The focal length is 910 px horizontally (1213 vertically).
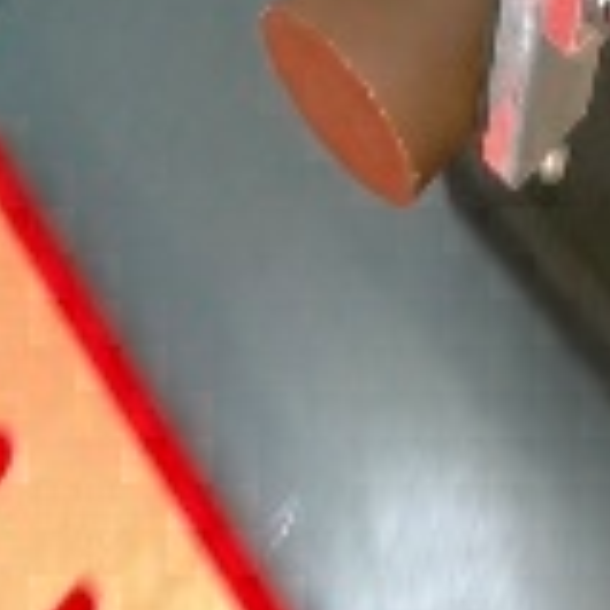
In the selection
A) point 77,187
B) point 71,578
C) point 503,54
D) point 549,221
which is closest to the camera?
point 503,54

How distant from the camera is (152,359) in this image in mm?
345

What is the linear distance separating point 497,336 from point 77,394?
5.50 inches

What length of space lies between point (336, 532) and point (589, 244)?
0.11 meters

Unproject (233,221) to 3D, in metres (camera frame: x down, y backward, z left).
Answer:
(-0.024, -0.348, 0.027)

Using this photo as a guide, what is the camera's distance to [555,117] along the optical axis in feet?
0.46

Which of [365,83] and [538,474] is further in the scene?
[538,474]

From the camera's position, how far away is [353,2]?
141 millimetres

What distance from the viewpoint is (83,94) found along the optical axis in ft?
1.25

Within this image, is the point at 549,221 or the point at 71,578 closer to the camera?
the point at 71,578

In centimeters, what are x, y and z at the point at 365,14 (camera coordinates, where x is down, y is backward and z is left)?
(-3.4, -14.0, -1.0)

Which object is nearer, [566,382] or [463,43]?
[463,43]

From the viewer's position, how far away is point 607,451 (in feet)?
0.96

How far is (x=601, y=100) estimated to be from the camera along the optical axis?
0.31 meters

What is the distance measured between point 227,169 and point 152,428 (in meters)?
0.09

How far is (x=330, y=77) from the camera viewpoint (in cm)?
14.4

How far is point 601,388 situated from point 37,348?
0.18m

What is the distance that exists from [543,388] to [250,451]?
104mm

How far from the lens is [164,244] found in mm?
355

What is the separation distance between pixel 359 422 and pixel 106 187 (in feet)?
0.42

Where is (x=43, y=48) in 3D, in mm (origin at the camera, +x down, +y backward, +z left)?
(-83, -392, 112)

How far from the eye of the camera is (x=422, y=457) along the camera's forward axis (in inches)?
12.16

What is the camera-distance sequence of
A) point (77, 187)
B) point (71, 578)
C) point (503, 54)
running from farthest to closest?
point (77, 187), point (71, 578), point (503, 54)
